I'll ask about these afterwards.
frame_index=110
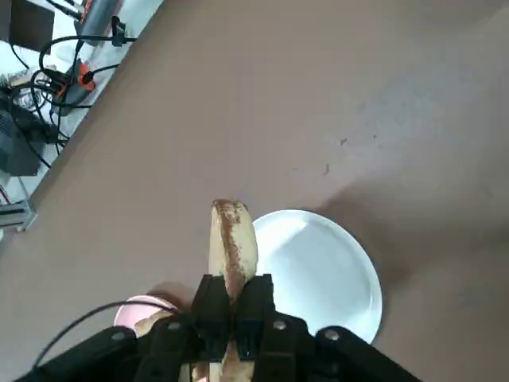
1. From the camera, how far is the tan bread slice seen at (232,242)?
138 mm
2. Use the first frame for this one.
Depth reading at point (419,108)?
290 mm
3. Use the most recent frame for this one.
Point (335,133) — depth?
332 mm
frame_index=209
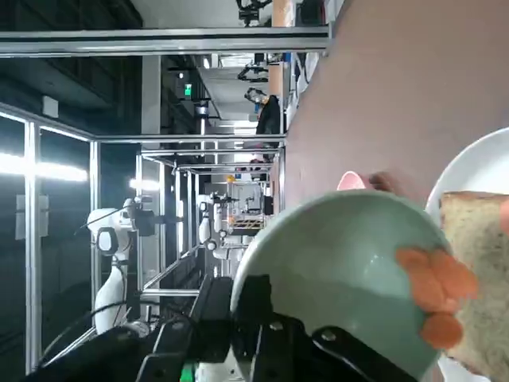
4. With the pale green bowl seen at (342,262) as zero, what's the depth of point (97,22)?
3355 mm
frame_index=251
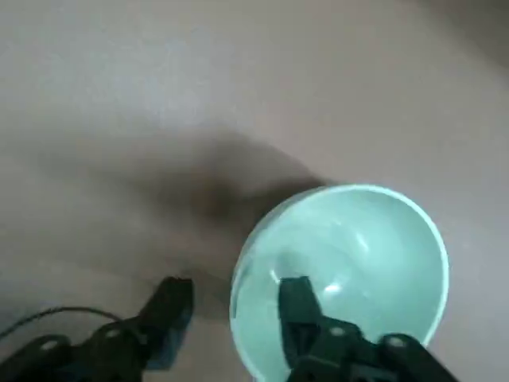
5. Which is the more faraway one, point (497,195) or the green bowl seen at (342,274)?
point (497,195)
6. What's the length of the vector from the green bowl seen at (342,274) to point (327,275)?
9 mm
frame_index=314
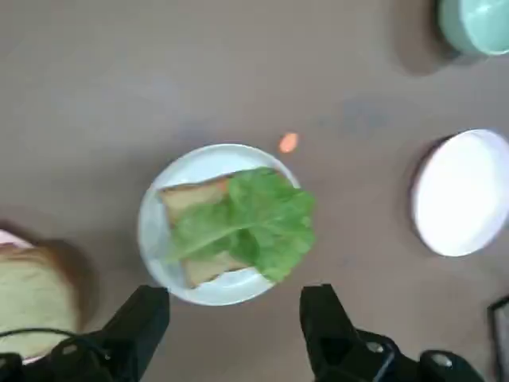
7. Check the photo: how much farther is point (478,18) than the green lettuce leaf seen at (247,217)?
77 mm
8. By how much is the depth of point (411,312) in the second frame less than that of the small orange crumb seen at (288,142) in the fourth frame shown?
199 mm
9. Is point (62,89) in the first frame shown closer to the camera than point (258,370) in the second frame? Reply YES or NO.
NO
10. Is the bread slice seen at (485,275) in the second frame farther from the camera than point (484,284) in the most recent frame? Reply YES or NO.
NO
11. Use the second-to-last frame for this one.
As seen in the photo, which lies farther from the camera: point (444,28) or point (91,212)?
point (444,28)
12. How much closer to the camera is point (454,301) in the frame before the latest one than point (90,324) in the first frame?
347 mm
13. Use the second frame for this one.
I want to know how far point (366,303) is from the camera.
174 mm
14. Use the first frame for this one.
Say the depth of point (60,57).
562 mm
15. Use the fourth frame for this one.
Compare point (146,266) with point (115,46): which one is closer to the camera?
point (115,46)
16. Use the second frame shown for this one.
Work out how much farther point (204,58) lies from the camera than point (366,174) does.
4313 mm
